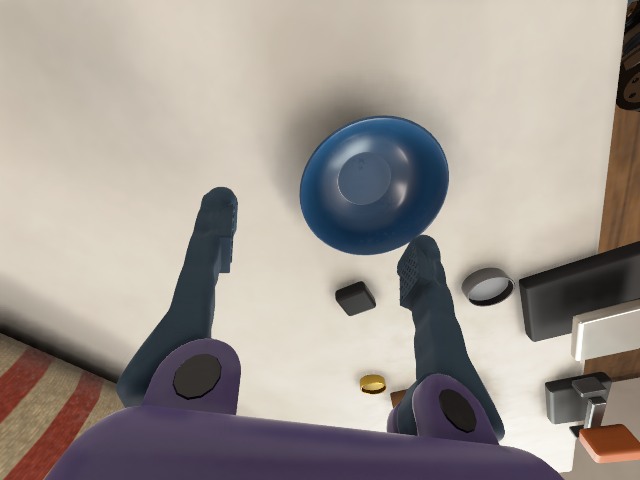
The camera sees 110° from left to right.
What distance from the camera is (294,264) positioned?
293 millimetres

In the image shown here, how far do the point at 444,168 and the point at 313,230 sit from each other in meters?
0.12

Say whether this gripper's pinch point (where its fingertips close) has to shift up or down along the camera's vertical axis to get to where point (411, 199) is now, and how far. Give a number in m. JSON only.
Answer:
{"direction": "up", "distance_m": 0.034}

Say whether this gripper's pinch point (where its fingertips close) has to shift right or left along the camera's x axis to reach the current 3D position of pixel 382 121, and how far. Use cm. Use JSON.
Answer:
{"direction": "right", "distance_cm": 4.1}

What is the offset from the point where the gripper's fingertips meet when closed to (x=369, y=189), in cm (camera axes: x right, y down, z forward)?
(4.7, -4.6, 9.1)

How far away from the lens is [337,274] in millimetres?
302

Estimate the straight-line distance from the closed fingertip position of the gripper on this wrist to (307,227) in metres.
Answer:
0.13

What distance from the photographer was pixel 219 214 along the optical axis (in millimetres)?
103

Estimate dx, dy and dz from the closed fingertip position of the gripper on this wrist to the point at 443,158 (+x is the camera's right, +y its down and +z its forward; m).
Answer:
(0.089, -0.055, 0.031)

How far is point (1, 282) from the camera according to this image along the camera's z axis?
320 millimetres

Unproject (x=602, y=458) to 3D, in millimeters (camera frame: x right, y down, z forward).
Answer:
(514, 398, 411)

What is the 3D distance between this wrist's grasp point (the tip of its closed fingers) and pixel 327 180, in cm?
9.7

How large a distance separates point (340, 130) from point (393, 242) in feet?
0.37

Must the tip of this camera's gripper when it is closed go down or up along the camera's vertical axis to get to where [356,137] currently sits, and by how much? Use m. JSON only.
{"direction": "up", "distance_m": 0.082}

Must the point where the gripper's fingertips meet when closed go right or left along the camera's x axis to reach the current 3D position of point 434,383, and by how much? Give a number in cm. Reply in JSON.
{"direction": "right", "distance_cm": 2.9}

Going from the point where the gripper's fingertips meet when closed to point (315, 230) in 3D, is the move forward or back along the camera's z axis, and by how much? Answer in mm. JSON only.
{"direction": "forward", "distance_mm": 69}

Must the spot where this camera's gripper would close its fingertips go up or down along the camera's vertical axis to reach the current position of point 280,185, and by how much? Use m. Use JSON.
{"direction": "up", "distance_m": 0.051}

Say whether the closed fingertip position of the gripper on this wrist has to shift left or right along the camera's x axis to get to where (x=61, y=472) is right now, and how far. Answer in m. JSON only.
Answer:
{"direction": "left", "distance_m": 0.035}

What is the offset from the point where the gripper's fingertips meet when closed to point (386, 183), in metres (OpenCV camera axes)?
(0.063, -0.051, 0.088)

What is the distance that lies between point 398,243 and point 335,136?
0.11 meters
